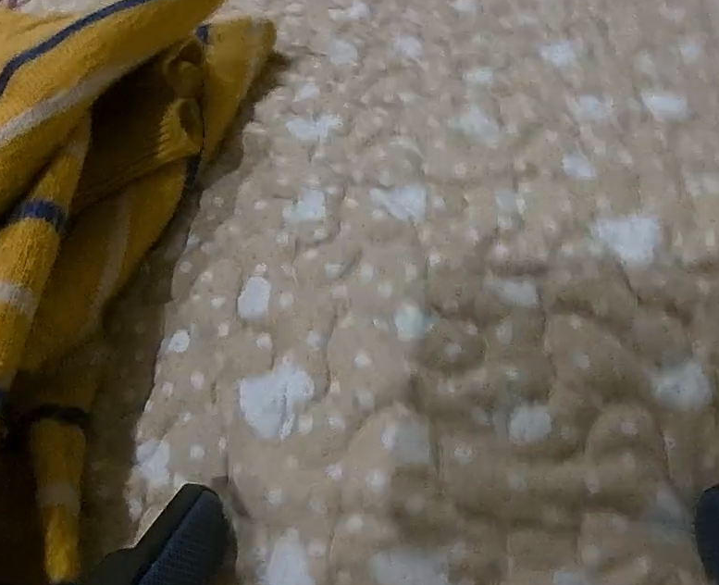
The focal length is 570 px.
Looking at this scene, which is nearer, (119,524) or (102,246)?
(119,524)

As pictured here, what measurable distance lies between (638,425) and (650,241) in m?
0.05

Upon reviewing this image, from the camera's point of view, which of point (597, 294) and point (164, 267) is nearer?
point (597, 294)

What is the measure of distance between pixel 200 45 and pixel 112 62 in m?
0.05

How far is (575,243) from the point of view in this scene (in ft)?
0.46

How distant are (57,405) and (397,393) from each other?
8.5cm

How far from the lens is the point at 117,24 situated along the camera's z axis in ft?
0.47

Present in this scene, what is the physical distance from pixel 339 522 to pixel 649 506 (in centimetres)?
6.4

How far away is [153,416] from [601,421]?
0.349ft

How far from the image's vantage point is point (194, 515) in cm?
10.2

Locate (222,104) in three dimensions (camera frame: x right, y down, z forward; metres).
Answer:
(-0.050, -0.067, 0.193)

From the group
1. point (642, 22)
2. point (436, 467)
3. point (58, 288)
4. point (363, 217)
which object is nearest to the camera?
point (436, 467)

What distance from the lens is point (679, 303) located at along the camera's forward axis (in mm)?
123

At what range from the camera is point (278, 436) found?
4.94 inches

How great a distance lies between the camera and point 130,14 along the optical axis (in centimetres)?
14.7

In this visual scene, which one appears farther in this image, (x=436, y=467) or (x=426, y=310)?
(x=426, y=310)

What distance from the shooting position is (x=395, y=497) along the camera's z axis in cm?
11.2

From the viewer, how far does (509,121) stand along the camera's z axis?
0.581ft

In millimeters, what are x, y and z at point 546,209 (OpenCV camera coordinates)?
(51, -23, 150)

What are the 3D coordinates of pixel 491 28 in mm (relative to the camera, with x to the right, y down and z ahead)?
(52, -112, 218)

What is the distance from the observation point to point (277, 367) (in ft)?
0.45

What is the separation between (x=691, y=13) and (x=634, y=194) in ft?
0.45

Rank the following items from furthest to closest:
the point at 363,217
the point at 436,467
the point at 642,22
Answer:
1. the point at 642,22
2. the point at 363,217
3. the point at 436,467
